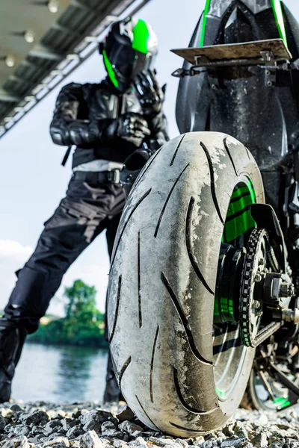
| estimated depth of the motorcycle gloves located at (149,92) | 2.8 meters |
| the motorcycle rear tire located at (175,282)–the leather motorcycle jacket located at (95,120) distance | 1.2 meters |
| the racing helmet located at (128,51) z-depth | 3.0 meters |
